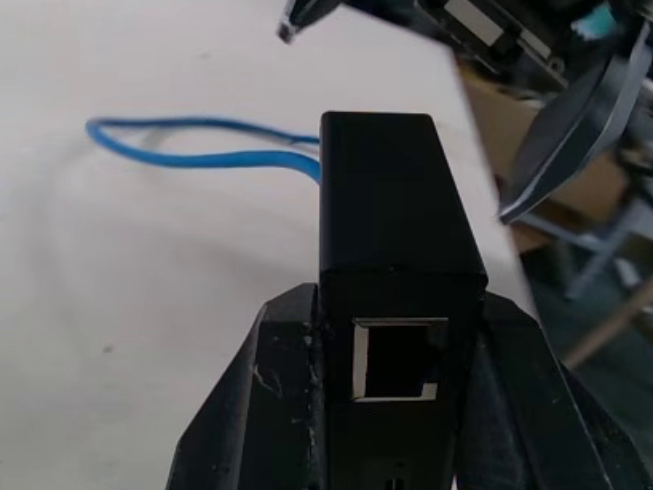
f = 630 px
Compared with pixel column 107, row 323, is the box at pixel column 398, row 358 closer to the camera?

yes

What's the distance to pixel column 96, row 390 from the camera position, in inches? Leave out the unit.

8.4

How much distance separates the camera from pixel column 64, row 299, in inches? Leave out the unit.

9.4

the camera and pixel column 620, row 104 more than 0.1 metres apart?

yes

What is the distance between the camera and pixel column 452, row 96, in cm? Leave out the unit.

60.0

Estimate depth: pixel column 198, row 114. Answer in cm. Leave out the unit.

38.3

